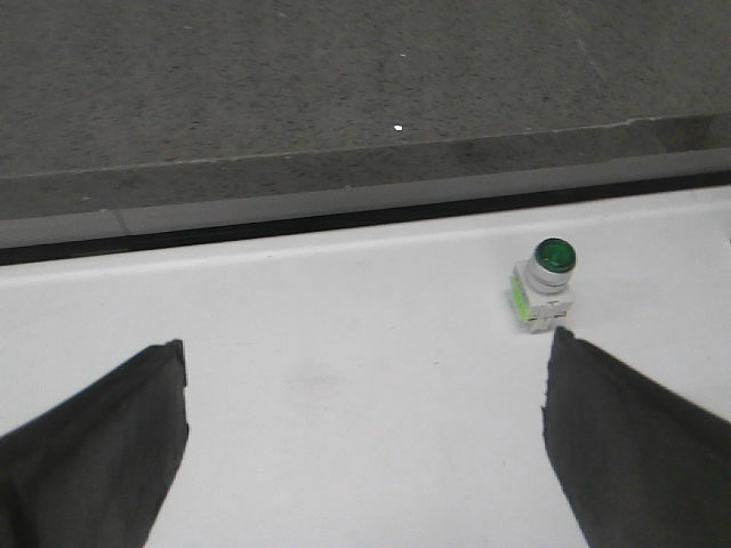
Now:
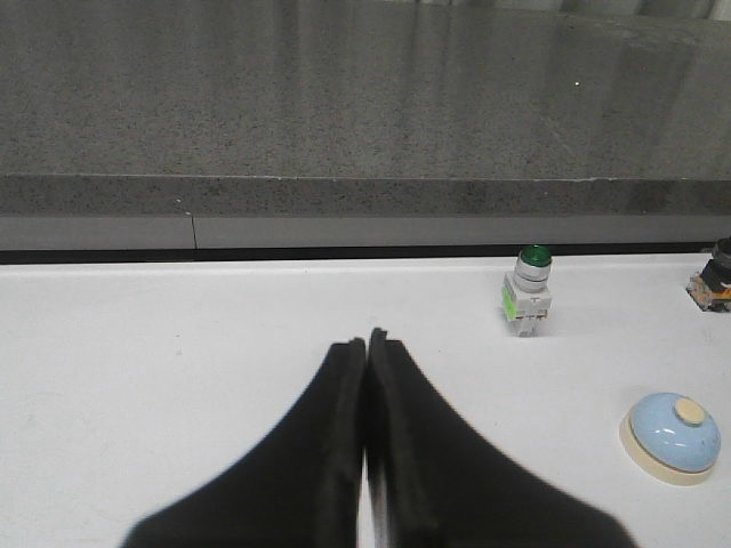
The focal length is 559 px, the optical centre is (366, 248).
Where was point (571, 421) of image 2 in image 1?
hidden
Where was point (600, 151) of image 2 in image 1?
[640, 68]
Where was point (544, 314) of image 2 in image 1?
[562, 314]
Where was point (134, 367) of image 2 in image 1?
hidden
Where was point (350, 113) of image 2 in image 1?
[305, 28]
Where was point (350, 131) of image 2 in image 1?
[306, 63]
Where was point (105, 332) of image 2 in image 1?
[26, 376]
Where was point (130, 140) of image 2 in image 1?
[8, 113]
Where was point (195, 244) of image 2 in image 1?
[127, 231]
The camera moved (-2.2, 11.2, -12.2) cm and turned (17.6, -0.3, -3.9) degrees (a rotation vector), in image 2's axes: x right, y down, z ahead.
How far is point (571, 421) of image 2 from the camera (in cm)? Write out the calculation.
In image 1: hidden, so can't triangulate
Depth by eye: about 42.0 cm
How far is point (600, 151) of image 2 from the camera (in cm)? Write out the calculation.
In image 1: (640, 68)
Lens distortion: small
Without the rotation = (640, 68) rotated by (-17.6, 0.3, 3.9) degrees = (637, 263)
Shift in y = 263 - 151 = 112 px
Pixels from centre = 263 - 248 = 15 px
Depth = (focal length * move down - pixels from centre * move ahead) / shift = (559 * 11.2 - 15 * (-12.2)) / 112 = (6260.8 - (-183)) / 112 = 6443.8 / 112 = 57.5 cm
